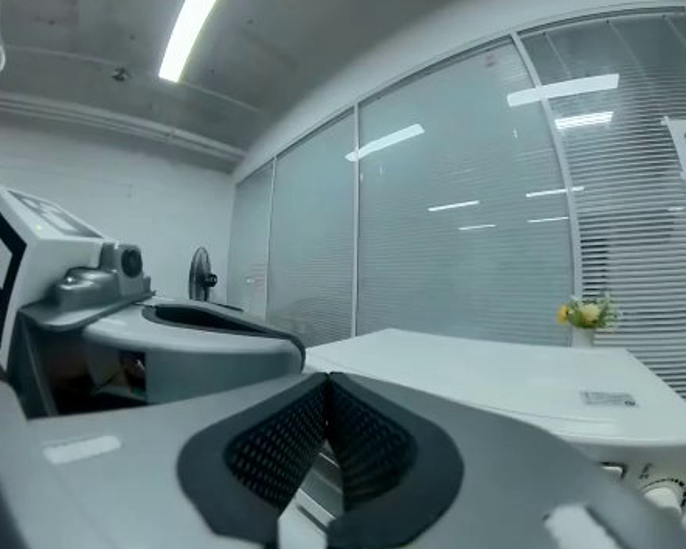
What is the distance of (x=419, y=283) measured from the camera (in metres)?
1.14

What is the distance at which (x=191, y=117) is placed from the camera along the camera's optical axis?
2404 mm

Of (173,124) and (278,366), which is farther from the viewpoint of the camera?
(173,124)

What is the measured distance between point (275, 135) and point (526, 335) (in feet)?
8.80

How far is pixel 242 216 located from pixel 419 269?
232.0 centimetres

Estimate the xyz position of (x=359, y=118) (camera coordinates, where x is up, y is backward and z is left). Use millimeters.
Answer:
(1078, -1426, -124)

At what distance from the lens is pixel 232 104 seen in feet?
8.00

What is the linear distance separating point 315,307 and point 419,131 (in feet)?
4.28

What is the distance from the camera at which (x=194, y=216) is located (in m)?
2.69

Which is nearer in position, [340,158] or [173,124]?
[340,158]

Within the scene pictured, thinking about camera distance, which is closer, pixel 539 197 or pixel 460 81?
pixel 539 197

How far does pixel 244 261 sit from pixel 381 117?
79.98 inches

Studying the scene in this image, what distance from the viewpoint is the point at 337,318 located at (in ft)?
4.92

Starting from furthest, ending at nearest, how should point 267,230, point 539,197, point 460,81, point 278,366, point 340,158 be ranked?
point 267,230 > point 340,158 > point 460,81 > point 539,197 > point 278,366

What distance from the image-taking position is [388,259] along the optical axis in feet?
4.16

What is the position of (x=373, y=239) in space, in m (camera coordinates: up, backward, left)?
(0.201, -1.341, -0.176)

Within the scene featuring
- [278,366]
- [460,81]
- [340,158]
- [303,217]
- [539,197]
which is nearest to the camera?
[278,366]

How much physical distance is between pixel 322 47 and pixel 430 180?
2.00 metres

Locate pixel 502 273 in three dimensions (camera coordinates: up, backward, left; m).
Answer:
(-0.004, -0.880, -0.662)

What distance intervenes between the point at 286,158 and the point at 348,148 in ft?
2.75

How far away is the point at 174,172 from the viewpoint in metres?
2.52

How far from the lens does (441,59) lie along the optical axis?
975mm

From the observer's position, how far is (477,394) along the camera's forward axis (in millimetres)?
182
